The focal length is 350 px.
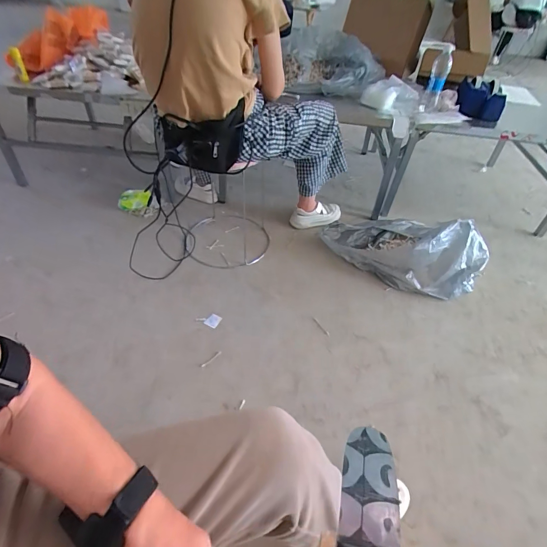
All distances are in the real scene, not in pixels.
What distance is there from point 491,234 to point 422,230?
1.620 ft

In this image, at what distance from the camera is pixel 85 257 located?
1.33 meters

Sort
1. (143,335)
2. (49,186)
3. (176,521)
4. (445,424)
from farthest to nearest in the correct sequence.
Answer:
(49,186)
(143,335)
(445,424)
(176,521)

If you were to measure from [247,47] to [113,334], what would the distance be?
0.91 metres

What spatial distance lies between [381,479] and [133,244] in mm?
1224

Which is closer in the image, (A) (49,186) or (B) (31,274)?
(B) (31,274)

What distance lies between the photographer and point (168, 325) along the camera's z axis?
112.4 cm

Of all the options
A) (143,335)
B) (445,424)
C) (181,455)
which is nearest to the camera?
(181,455)

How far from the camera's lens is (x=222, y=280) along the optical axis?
1294 millimetres

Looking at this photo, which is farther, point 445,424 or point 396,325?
point 396,325

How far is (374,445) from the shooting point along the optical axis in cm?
40.6

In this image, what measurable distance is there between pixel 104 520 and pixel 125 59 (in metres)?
1.55

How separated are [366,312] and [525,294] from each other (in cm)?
65.2

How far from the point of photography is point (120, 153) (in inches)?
60.02

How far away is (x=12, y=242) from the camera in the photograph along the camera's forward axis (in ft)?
4.50

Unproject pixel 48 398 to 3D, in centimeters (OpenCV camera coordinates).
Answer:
(-18.8, 10.5, 28.9)

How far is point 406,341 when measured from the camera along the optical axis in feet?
3.71

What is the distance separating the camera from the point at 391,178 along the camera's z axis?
1.50 m

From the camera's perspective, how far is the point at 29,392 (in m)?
0.28

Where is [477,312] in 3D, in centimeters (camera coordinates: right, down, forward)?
(73.9, 14.0, 125.4)

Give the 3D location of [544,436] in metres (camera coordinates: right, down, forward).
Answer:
(0.747, 0.448, 0.954)

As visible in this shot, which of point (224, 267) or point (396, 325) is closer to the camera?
point (396, 325)

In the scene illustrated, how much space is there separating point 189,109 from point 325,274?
73.5 cm
